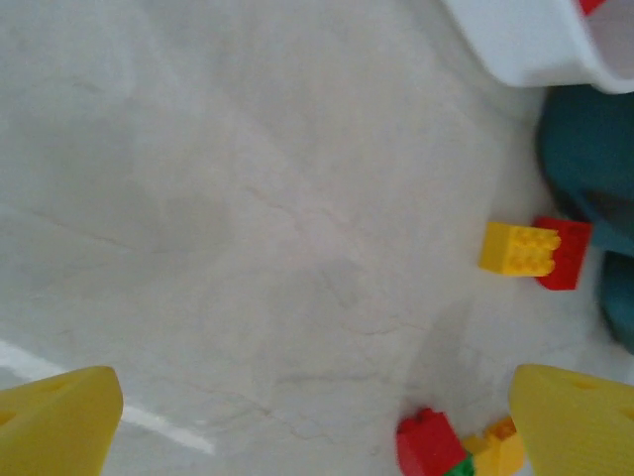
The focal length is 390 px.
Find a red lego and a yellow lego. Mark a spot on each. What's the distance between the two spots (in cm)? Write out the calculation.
Red lego: at (576, 233), depth ≈ 26.3 cm
Yellow lego: at (513, 250), depth ≈ 23.7 cm
Gap across the image ≈ 5.7 cm
Depth gap = 26.3 - 23.7 = 2.6 cm
Distance = √(gap across the image² + depth gap²) = √(5.7² + 2.6²) = 6.3 cm
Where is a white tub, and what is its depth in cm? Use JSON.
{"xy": [531, 42], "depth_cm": 18.1}
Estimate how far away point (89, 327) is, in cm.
15.1
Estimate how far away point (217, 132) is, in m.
0.160
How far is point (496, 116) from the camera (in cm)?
23.5
